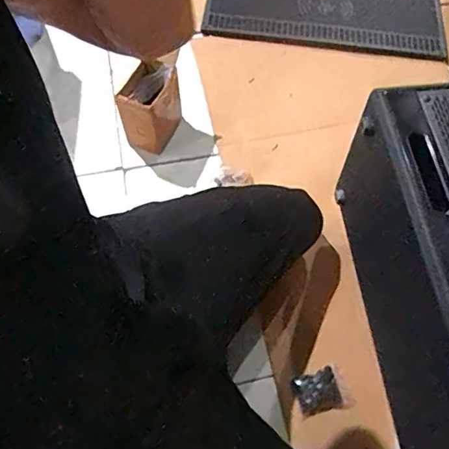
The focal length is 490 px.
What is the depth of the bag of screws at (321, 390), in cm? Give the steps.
Edges: (297, 407), (346, 387)
True size: about 7.7 cm
Size in pixels = sqrt((346 - 297)^2 + (407 - 387)^2) = 53 px
Distance = focal length * true size / size in pixels = 490 * 7.7 / 53 = 71.2 cm
